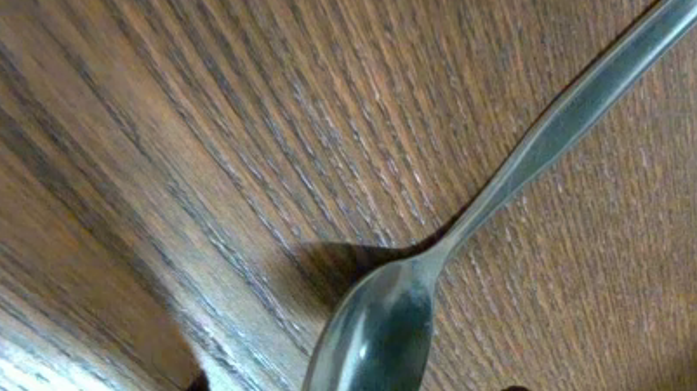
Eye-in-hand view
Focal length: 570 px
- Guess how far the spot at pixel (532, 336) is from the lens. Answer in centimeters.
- 12.1 centimeters.
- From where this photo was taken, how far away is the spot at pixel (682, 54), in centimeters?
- 10.0 centimeters.
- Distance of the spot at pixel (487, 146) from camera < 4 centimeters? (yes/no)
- No.
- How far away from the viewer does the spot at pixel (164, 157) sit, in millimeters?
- 74 millimeters.
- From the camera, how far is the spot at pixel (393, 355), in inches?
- 3.7 inches.
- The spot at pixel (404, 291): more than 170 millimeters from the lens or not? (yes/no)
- No.
